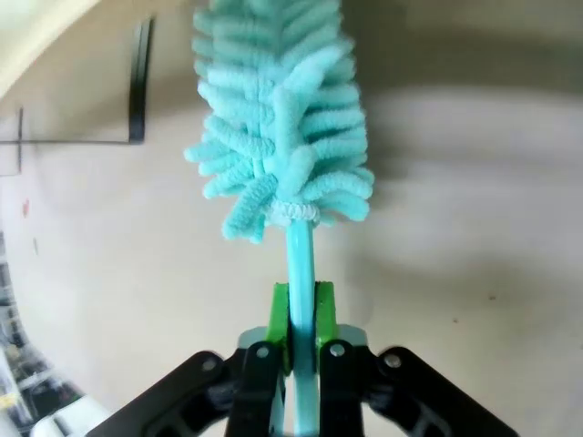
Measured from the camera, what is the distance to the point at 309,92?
11.1 cm

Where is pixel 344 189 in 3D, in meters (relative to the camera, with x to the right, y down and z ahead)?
(0.020, -0.013, 0.119)

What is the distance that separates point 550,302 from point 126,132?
1.179 feet

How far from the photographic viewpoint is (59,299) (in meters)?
0.422

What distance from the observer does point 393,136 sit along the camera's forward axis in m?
0.174

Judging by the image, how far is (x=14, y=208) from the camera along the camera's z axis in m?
0.492

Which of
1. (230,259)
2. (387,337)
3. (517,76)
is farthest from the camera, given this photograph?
(230,259)

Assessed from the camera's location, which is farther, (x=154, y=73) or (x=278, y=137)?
(x=154, y=73)

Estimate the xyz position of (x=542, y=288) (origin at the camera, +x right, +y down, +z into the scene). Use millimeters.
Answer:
(141, 36, 145)

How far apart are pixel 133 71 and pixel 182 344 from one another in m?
0.263

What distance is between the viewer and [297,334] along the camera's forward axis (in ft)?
0.399

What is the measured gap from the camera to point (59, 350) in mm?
472

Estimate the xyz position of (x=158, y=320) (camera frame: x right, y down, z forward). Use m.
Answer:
(-0.131, 0.095, 0.296)

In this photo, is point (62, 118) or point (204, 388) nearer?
point (204, 388)

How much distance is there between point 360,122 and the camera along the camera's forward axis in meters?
0.119

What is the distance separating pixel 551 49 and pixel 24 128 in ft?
2.268

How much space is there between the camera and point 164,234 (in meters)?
0.271

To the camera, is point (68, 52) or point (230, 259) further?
point (68, 52)

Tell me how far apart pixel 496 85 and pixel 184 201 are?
0.763 ft

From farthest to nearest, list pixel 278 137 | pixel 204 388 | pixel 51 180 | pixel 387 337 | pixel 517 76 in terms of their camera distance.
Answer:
1. pixel 51 180
2. pixel 387 337
3. pixel 517 76
4. pixel 278 137
5. pixel 204 388

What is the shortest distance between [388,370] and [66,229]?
43.0 cm

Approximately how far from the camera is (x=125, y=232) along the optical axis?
0.299m

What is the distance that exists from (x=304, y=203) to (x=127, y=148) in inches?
9.31
